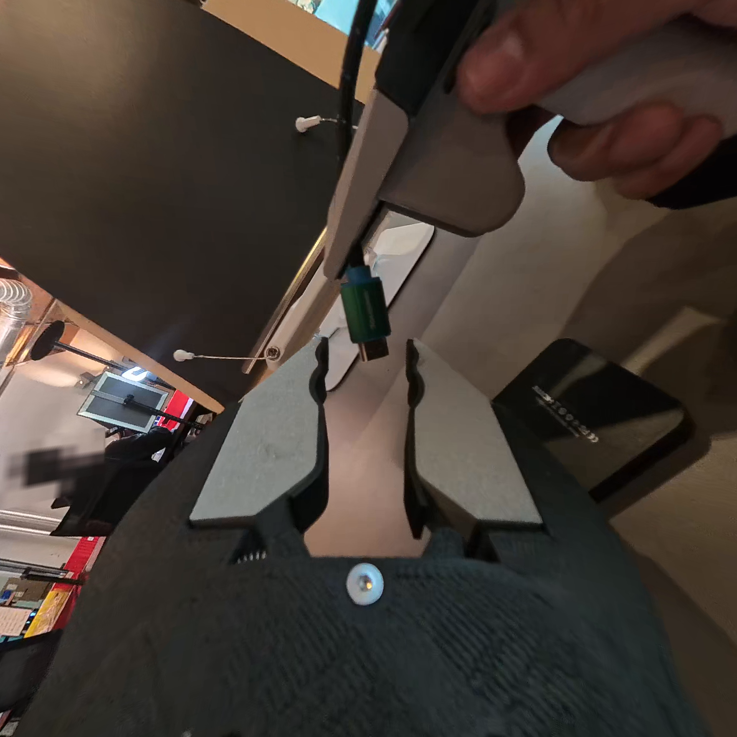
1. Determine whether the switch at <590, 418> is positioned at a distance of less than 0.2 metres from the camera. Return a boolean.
True
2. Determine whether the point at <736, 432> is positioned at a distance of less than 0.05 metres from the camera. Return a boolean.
False
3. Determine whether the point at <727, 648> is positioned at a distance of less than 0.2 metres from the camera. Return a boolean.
True
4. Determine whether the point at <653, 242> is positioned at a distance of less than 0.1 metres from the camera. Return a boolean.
False
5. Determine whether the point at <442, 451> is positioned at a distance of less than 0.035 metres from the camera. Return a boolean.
False
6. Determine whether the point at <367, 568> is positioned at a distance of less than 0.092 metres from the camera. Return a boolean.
True
